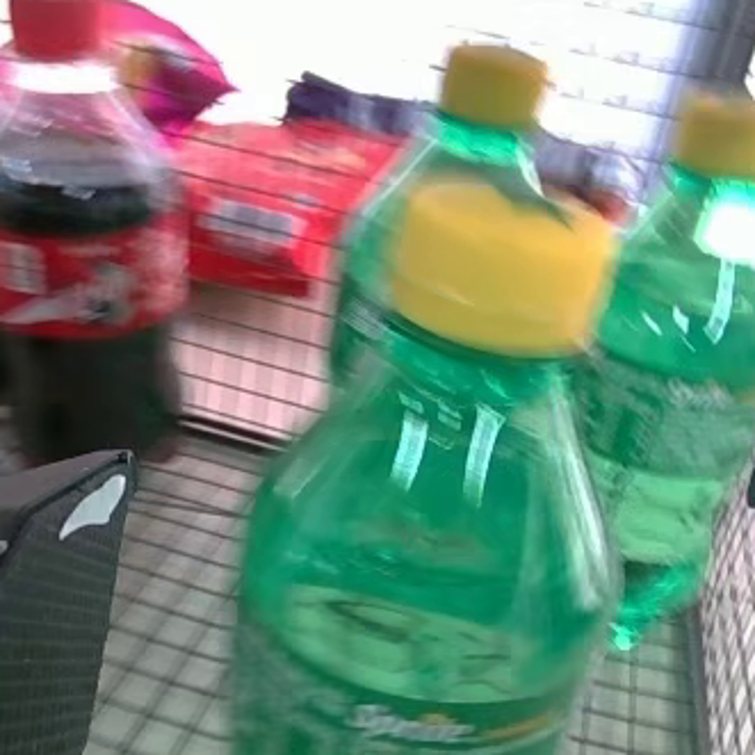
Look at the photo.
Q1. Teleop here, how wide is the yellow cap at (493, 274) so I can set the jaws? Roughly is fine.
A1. 2 cm

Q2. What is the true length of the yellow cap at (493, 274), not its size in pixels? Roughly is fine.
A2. 3 cm

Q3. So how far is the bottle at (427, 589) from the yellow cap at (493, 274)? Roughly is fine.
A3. 4 cm

